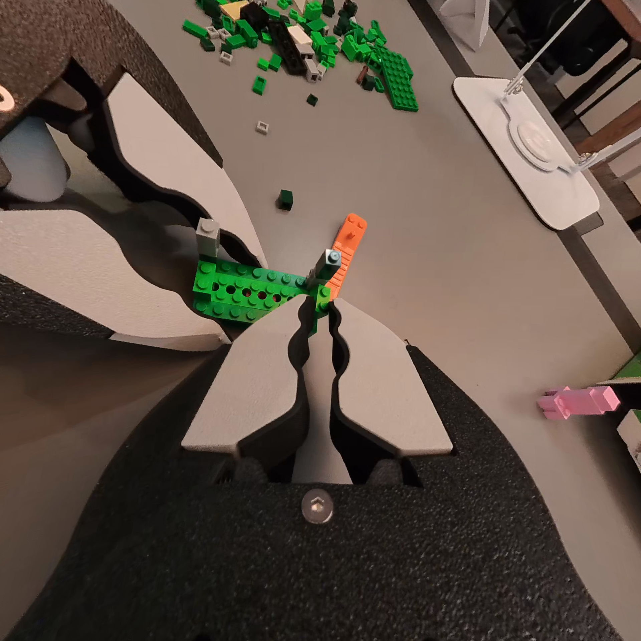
### Which is nearer to the camera, would you say: point column 401, row 226 or point column 593, row 58?
Point column 401, row 226.

### What's the depth of point column 456, row 427 in this frame? No need to be exact.
3 in.

### Quick one: depth of point column 503, row 120? No need to be exact.
13 in.

### Estimate depth: point column 578, row 65. No need to be exact.
63 in.

### I want to know how far point column 156, row 139 is from the camera. No need to be exact.
4 in.

### Check whether the distance from the camera to point column 434, row 553 is below 1 in. Answer yes or no.
No.

